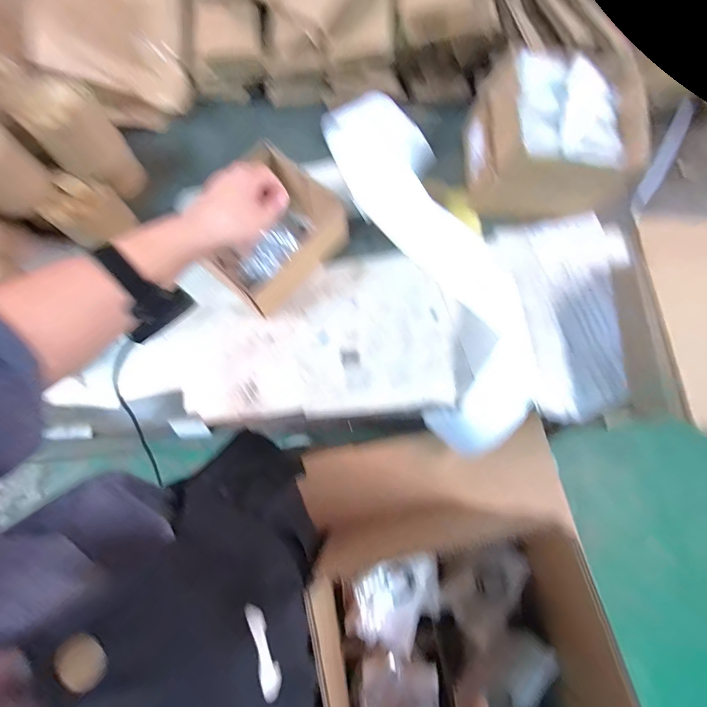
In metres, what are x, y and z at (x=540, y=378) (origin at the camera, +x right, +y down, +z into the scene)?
(0.263, 0.036, 0.529)

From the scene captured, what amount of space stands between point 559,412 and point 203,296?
1.755 ft

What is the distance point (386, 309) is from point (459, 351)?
4.80 inches

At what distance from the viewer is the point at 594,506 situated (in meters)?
1.731

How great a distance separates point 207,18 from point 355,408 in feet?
2.170

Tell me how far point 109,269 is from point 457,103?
2.106ft

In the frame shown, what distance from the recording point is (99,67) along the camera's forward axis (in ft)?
2.252

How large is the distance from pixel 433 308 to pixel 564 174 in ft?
0.787

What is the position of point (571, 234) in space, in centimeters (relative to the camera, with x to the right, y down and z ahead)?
(34.2, -18.7, 58.9)

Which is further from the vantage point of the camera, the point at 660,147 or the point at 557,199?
the point at 660,147

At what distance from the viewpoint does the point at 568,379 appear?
20.72 inches

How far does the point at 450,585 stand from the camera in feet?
1.340

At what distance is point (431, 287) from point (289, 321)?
0.220 metres

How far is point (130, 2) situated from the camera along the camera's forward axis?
646 mm

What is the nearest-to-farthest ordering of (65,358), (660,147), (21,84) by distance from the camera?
(65,358) → (21,84) → (660,147)

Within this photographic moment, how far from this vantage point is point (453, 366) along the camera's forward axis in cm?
53.4

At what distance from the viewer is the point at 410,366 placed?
0.543 meters

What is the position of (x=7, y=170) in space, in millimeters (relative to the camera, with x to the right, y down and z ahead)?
(-415, -219, 450)

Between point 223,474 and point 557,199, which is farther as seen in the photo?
point 557,199

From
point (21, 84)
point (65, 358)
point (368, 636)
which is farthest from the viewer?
point (21, 84)

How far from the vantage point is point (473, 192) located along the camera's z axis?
1.856 feet

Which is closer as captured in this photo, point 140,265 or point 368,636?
point 140,265

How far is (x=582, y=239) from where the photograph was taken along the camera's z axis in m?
0.587
